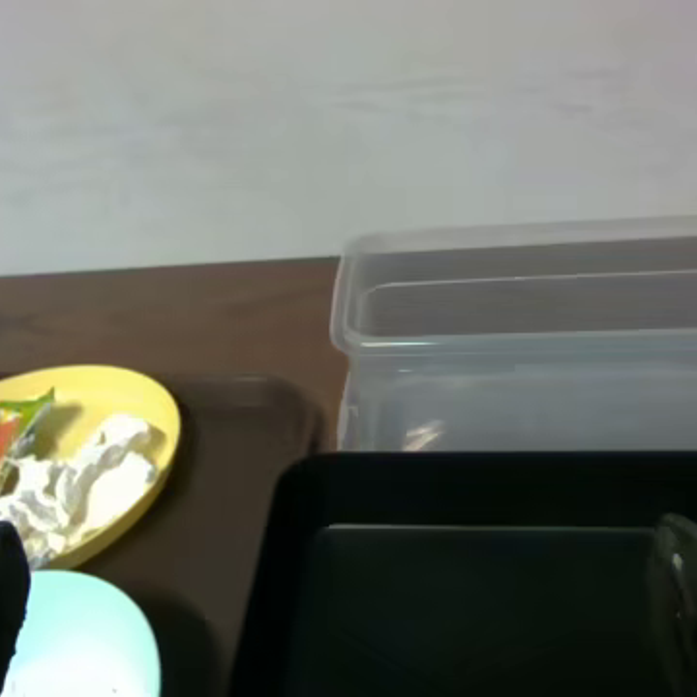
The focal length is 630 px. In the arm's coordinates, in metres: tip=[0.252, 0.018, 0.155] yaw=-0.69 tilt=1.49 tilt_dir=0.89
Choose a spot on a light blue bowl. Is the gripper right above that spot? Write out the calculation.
Light blue bowl: at (86, 645)
Going straight down, the gripper lands: below the picture
Gap right in the picture ~ -0.114 m
Gap up in the picture ~ 0.096 m
Picture right, in the arm's axes = (cos(yaw), sin(yaw)) = (cos(-0.69), sin(-0.69)) = (0.771, -0.637)
Picture up, in the arm's axes = (-sin(yaw), cos(yaw)) = (0.637, 0.771)
Move = gap right * picture right + gap up * picture up = -0.114 * (0.771, -0.637) + 0.096 * (0.637, 0.771) = (-0.027, 0.147) m
New position = tip + move = (0.252, 0.018) + (-0.027, 0.147) = (0.225, 0.165) m
Length of the move = sqrt((-0.027)**2 + 0.147**2) = 0.149 m
Lined up (within 0.02 m)? 0.149 >= 0.02, so no
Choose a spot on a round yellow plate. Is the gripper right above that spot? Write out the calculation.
Round yellow plate: at (99, 390)
Going straight down, the gripper lands: below the picture
Gap right in the picture ~ -0.168 m
Gap up in the picture ~ 0.287 m
Picture right, in the arm's axes = (cos(yaw), sin(yaw)) = (cos(-0.69), sin(-0.69)) = (0.771, -0.637)
Picture up, in the arm's axes = (-sin(yaw), cos(yaw)) = (0.637, 0.771)
Move = gap right * picture right + gap up * picture up = -0.168 * (0.771, -0.637) + 0.287 * (0.637, 0.771) = (0.053, 0.328) m
New position = tip + move = (0.252, 0.018) + (0.053, 0.328) = (0.305, 0.346) m
Length of the move = sqrt(0.053**2 + 0.328**2) = 0.332 m
Lined up (within 0.02 m)? 0.332 >= 0.02, so no
